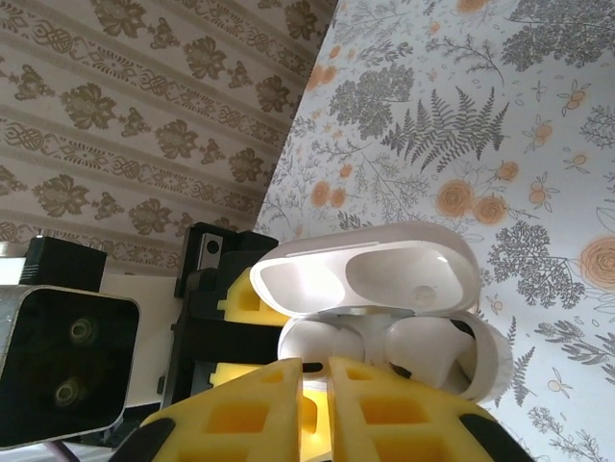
**Question:** How far back from the lens is the surface at <431, 354>? Report lengths in mm.
**Answer:** 83 mm

**Question:** Give the depth of the surface at <570, 167> relative to the camera. Report lengths in mm.
**Answer:** 315 mm

**Question:** How much further from the lens than the surface at <111, 297> is the surface at <78, 187>? Report lengths in mm.
**Answer:** 454 mm

**Question:** Distance from camera to the surface at <477, 334>: does it exceed 60 mm? (yes/no)
**Answer:** yes

**Question:** How far back is the surface at <30, 133> relative to the surface at <444, 300>, as seen by the camera? Report lengths in mm.
**Answer:** 441 mm

